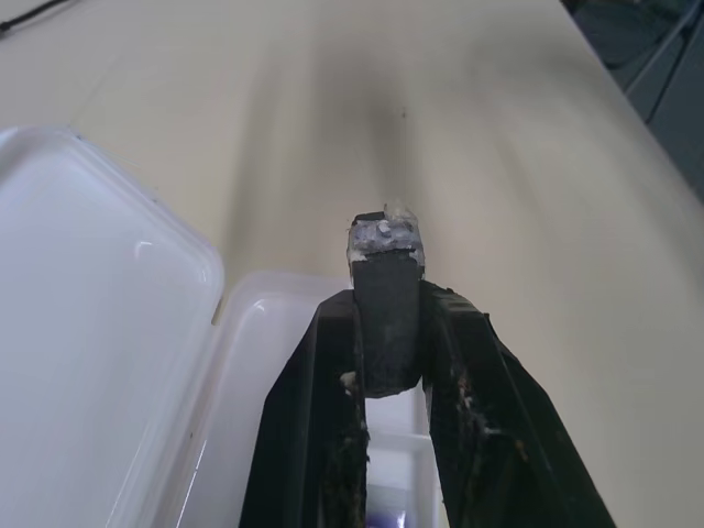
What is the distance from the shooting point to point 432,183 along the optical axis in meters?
0.243

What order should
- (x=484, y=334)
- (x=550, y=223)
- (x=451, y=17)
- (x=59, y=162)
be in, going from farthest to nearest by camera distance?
(x=451, y=17)
(x=550, y=223)
(x=59, y=162)
(x=484, y=334)

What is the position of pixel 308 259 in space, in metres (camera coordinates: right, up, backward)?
(-0.021, 0.003, -0.206)

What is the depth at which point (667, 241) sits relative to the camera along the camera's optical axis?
225 mm

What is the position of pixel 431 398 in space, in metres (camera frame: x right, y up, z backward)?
(0.015, -0.025, -0.080)

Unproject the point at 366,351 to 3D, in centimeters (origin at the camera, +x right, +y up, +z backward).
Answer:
(0.3, -1.7, -8.7)

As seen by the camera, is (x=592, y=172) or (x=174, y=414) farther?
(x=592, y=172)

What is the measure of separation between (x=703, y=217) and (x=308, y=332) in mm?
260

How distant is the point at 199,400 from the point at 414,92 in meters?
0.241

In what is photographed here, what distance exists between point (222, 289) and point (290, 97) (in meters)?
0.162

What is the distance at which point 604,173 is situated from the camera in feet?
0.840

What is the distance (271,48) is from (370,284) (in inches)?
12.00

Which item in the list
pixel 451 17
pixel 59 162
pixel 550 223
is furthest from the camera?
pixel 451 17

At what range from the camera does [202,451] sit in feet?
0.496

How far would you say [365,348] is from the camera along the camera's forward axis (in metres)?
0.087

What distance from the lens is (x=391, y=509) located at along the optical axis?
0.141 meters

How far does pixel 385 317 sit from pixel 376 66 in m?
0.282

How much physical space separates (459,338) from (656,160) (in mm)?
270

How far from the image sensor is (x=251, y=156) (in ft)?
0.826

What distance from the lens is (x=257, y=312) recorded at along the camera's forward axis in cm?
18.6

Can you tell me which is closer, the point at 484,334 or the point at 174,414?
the point at 484,334

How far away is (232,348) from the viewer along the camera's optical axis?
17.6cm

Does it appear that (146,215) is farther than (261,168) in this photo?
No
